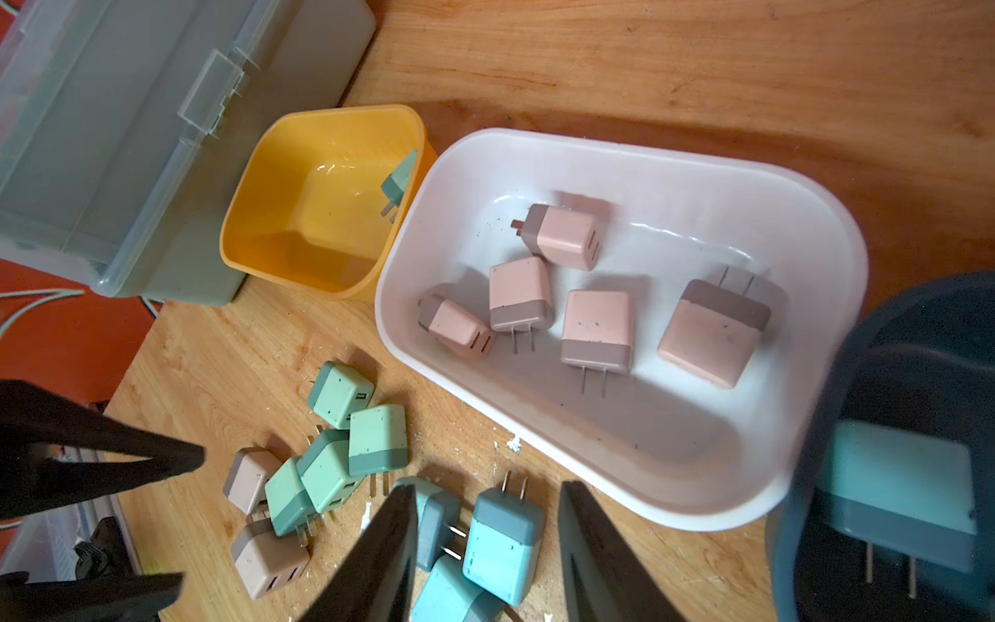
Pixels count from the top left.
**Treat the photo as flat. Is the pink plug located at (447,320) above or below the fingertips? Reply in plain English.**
In the photo, the pink plug located at (447,320) is above the fingertips.

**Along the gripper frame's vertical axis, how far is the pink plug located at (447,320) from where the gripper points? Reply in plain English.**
The gripper's vertical error to the pink plug located at (447,320), expressed in its own frame, is 3.2 centimetres down.

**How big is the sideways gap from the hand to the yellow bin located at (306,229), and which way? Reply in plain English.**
My estimate is 21.8 centimetres to the left.

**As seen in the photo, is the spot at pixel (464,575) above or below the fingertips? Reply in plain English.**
In the photo, the spot at pixel (464,575) is below the fingertips.

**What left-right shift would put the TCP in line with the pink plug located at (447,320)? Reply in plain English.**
Roughly 2.9 centimetres to the left for the pink plug located at (447,320).

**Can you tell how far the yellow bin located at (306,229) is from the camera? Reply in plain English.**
It's about 41.5 centimetres away.

